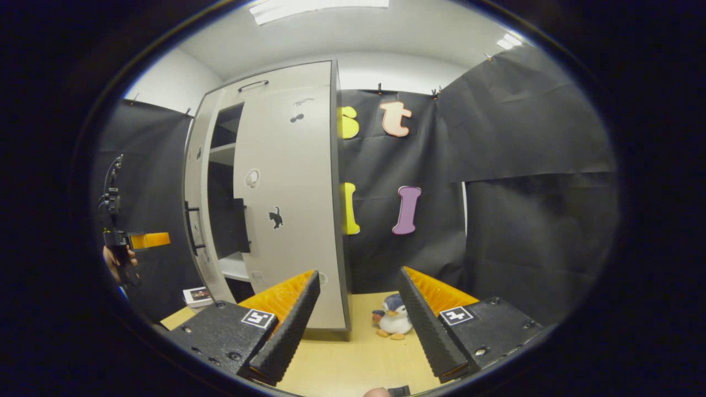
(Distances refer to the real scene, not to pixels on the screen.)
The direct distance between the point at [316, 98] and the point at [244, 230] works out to 443 mm.
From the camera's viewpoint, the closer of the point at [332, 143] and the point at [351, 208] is the point at [332, 143].
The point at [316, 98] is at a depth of 391 mm.
